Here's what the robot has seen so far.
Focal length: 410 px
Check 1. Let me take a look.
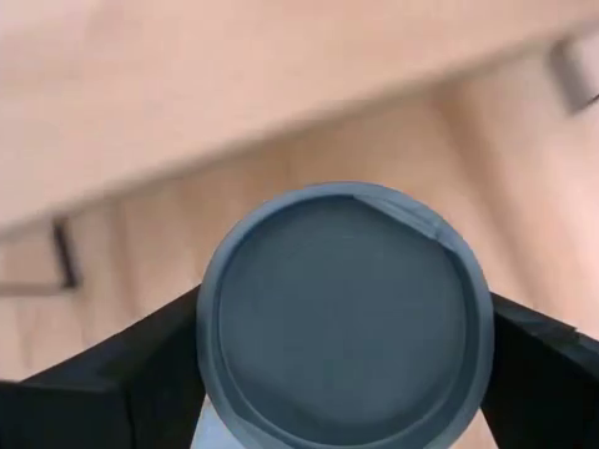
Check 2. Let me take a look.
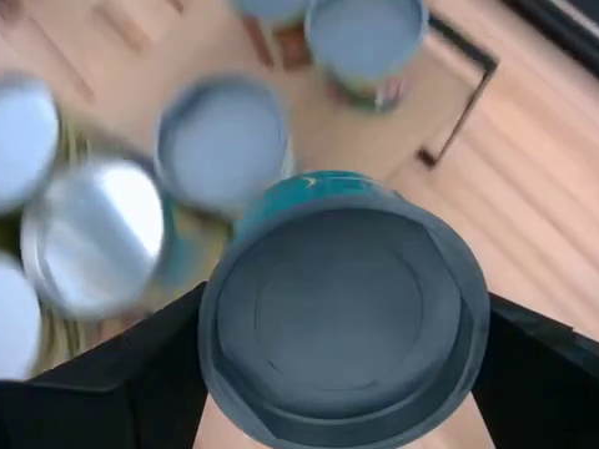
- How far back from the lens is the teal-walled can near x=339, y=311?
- 3.7 in.
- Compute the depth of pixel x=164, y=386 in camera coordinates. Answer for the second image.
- 2.7 in.
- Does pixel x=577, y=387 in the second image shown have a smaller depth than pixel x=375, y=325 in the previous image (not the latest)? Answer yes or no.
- Yes.
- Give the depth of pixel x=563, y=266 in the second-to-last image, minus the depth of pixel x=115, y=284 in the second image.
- 4.5 in.
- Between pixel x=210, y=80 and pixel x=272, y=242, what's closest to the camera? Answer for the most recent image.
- Pixel x=272, y=242.
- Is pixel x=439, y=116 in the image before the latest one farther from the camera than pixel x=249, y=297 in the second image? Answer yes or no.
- Yes.
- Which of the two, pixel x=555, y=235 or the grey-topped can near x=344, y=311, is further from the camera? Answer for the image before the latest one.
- Pixel x=555, y=235.
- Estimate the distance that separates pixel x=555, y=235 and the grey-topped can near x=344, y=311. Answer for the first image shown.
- 10.2 in.
